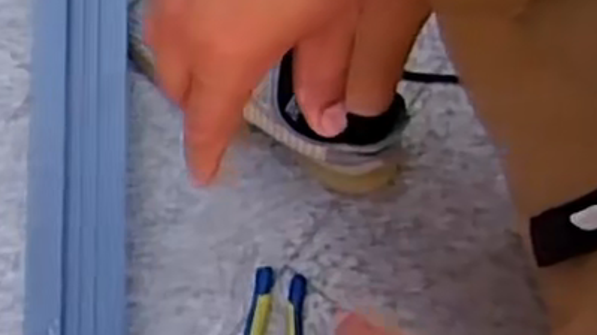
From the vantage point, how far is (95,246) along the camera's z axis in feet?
2.864

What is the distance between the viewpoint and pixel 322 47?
43.5cm

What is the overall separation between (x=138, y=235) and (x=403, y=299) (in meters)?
0.255

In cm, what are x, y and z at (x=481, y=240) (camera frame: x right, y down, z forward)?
(16.9, 6.9, 96.0)

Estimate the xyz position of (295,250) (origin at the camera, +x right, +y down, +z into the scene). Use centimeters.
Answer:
(-0.4, 7.9, 93.3)

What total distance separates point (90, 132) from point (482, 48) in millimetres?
443

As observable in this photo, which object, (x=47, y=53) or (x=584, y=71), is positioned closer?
(x=584, y=71)

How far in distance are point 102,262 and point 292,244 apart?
0.182 m

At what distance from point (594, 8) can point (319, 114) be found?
171 mm

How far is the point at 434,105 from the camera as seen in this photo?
0.989 metres

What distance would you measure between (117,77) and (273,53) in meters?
0.549

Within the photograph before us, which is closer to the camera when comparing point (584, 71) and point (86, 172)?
point (584, 71)

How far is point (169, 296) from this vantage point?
903 millimetres

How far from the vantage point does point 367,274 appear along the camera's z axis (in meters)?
0.937

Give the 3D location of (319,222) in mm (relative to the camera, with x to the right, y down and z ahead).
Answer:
(19, 52, 944)

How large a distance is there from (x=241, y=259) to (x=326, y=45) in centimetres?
51.2

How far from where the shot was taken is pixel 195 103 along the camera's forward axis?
0.447m

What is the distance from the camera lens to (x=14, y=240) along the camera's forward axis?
2.938 ft

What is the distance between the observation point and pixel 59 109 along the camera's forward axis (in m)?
0.896

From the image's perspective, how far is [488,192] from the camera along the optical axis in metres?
0.973
